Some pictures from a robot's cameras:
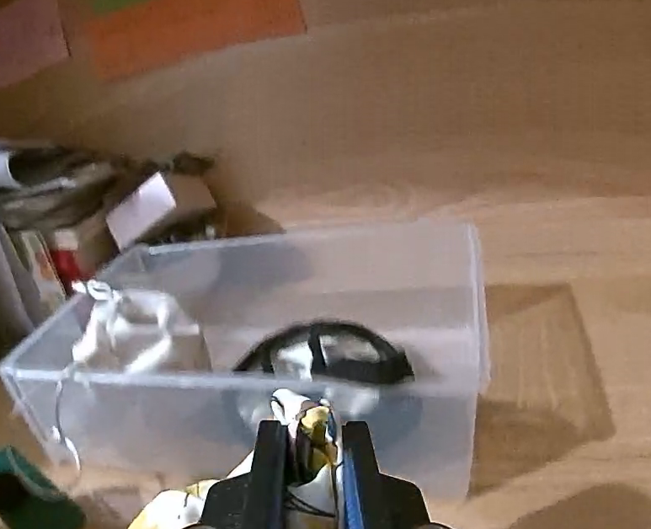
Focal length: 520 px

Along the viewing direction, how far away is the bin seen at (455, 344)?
Close to 0.333 meters.
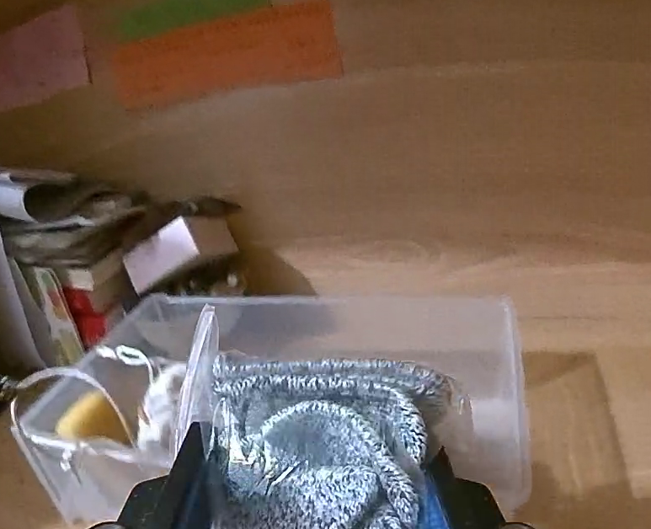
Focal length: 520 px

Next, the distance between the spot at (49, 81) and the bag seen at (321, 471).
I'd say 0.500 meters.
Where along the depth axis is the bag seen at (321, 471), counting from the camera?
It's 0.098 meters away.
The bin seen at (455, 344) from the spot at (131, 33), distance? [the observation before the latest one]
That's roughly 0.384 meters.
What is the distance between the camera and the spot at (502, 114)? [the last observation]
It's 0.365 meters away.
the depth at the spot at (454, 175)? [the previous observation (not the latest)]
Roughly 0.417 meters.
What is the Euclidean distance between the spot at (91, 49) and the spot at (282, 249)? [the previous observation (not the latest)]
approx 0.291 meters
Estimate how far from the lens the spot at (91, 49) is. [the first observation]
Roughly 0.436 meters.
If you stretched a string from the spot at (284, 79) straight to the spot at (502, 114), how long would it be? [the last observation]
0.171 meters
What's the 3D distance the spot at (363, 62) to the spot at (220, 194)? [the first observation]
approx 0.178 meters
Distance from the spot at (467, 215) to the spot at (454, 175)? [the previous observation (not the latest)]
Straight line: 0.037 meters.
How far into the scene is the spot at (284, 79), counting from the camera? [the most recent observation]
0.398 meters.
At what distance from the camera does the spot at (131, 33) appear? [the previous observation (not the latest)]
0.422 meters.
